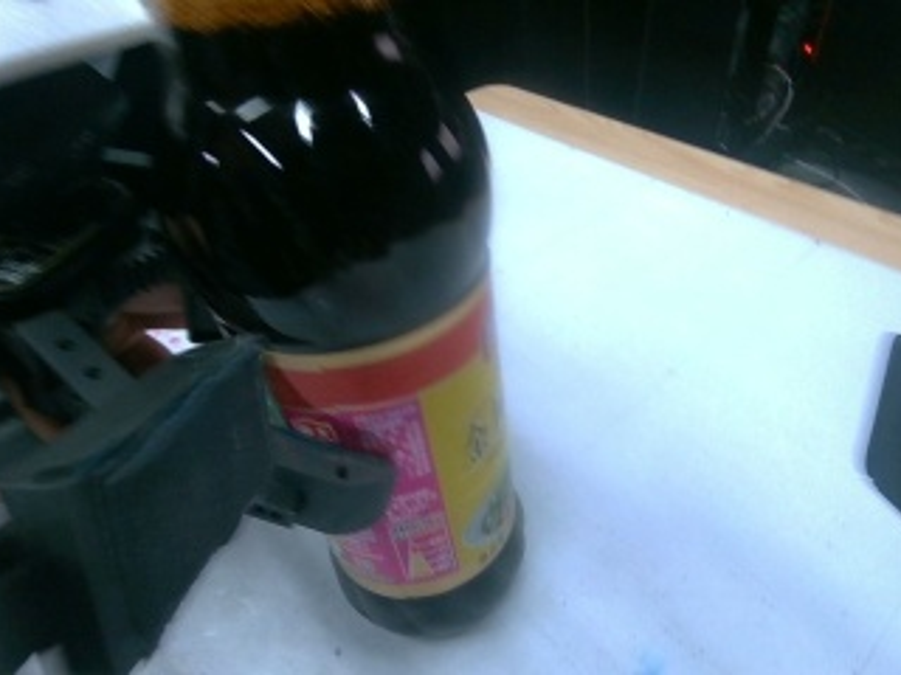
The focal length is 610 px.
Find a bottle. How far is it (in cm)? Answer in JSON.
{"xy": [330, 209], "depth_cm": 10.0}
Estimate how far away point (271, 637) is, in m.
0.20
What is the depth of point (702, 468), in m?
0.25
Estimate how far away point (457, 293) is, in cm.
12.2
